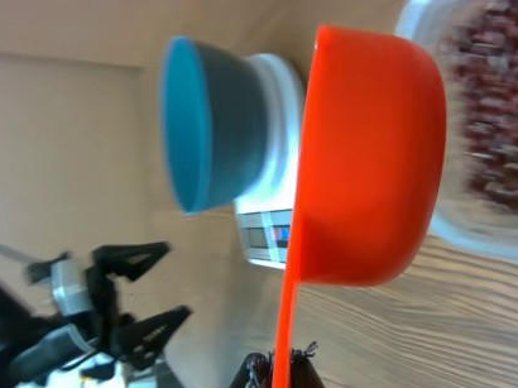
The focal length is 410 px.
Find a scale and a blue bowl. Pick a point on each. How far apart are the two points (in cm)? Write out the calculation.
Scale: at (263, 204), depth ≈ 43.6 cm
Blue bowl: at (212, 103), depth ≈ 32.4 cm
Gap across the image ≈ 8.1 cm
Depth gap = 43.6 − 32.4 = 11.2 cm
Total distance = √(gap across the image² + depth gap²) = √(8.1² + 11.2²) = 13.8 cm
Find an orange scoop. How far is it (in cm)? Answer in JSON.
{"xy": [373, 125], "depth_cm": 9.3}
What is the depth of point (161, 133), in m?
0.926
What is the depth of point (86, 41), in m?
0.851
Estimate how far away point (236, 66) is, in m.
0.352
